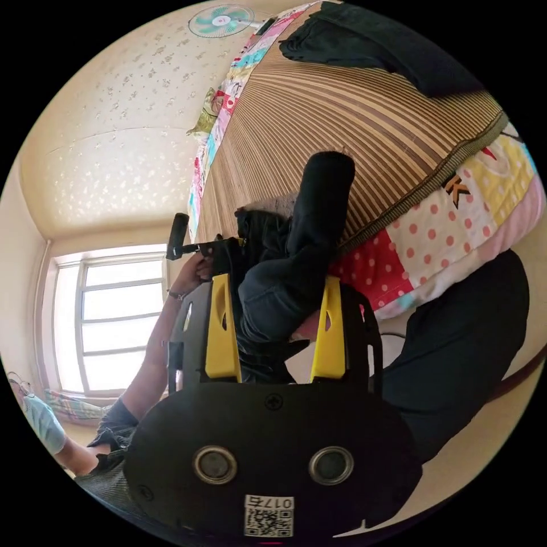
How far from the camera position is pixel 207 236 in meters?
0.757

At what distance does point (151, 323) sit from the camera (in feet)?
5.510
